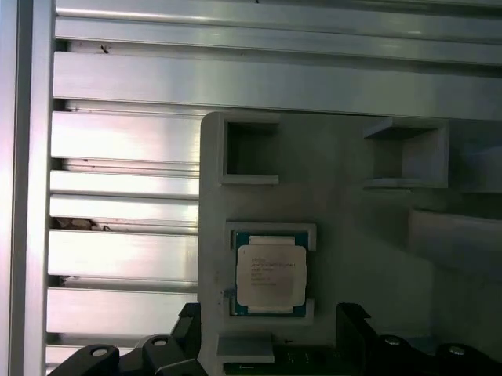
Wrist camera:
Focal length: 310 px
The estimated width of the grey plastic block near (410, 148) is 4.6 cm.
